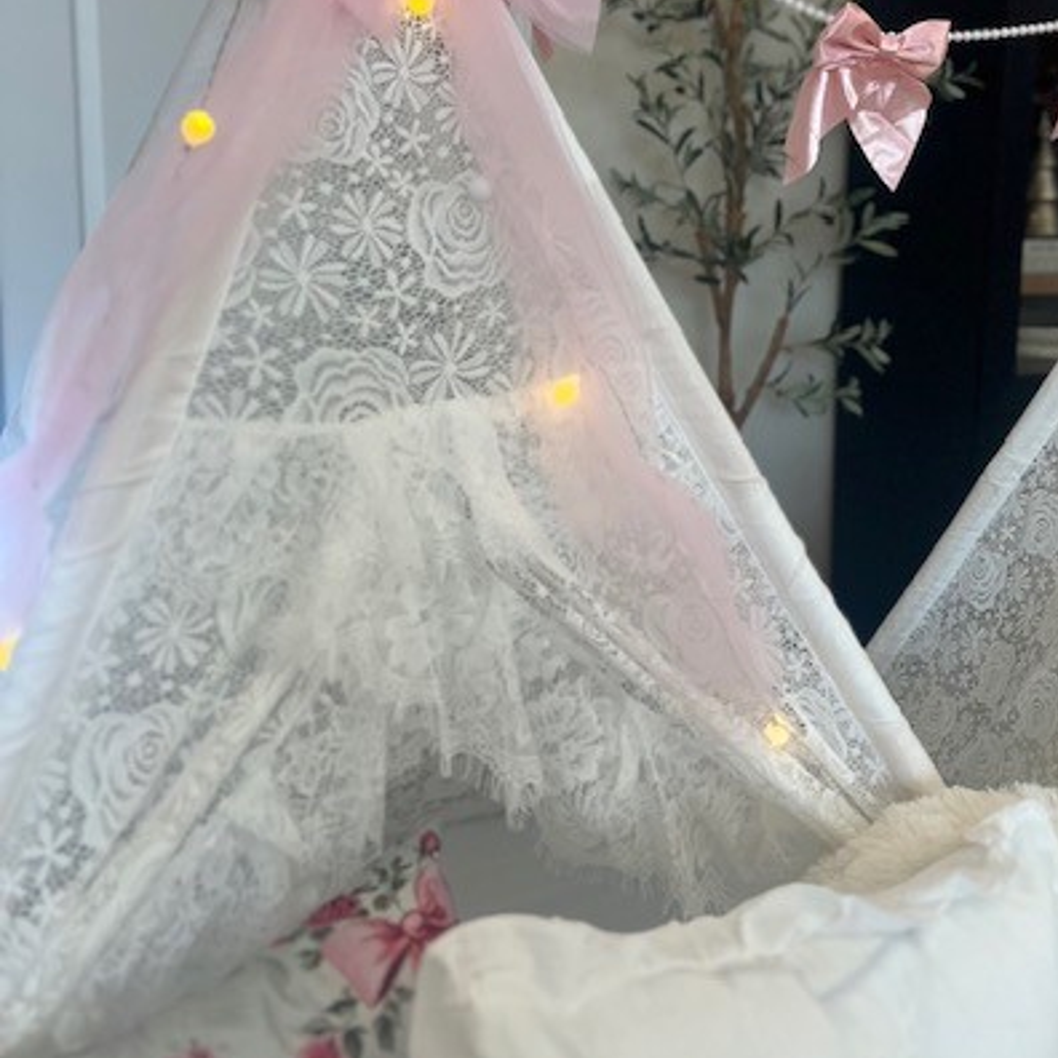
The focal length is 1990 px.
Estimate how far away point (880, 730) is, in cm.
153.8
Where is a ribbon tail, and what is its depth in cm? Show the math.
Pixel: (891, 132)
Edges: (877, 177), (915, 84)
Size in the image = sqrt((915 - 877)**2 + (177 - 84)**2) = 100 px
True size ~ 8.1 cm
Distance from the camera = focal length * true size / size in the image = 1990 * 8.1 / 100 = 161.2 cm
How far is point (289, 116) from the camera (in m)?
1.364
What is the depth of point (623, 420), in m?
1.467
